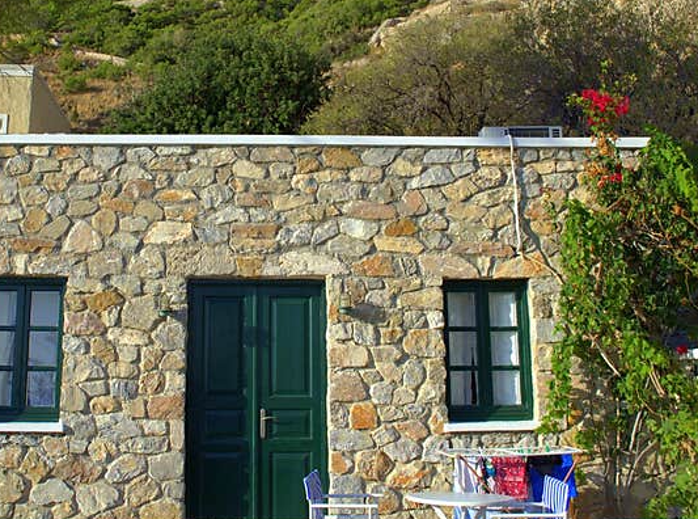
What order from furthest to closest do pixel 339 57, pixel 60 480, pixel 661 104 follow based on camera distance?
1. pixel 339 57
2. pixel 661 104
3. pixel 60 480

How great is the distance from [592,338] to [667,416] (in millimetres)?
823

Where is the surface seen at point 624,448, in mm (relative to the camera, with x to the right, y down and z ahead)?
(2306, 1586, 7878)

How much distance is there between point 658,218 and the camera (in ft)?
26.0

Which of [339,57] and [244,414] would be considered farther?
[339,57]

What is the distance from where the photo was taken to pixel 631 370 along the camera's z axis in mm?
7600

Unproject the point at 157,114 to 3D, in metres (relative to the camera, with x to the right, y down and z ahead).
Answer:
(-4.19, -3.17, 19.43)

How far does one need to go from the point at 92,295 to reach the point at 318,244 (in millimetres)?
1988

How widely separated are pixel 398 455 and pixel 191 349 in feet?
6.42

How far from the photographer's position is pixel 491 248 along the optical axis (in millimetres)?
8048

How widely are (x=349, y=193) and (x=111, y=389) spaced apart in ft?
8.65

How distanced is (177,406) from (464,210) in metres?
3.01

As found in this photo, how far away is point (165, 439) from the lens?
747 cm

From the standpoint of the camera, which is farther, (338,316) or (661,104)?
(661,104)

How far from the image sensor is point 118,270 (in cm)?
764

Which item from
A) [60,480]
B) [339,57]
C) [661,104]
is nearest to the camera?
[60,480]

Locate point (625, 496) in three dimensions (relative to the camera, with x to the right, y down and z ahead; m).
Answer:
(2.29, 1.96, 7.81)

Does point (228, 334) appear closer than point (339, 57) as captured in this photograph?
Yes

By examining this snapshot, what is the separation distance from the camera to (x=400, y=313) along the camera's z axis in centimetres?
784

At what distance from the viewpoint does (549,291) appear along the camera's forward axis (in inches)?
318

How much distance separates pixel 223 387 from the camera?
304 inches

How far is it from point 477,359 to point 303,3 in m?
34.5

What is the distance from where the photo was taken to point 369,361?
775 centimetres
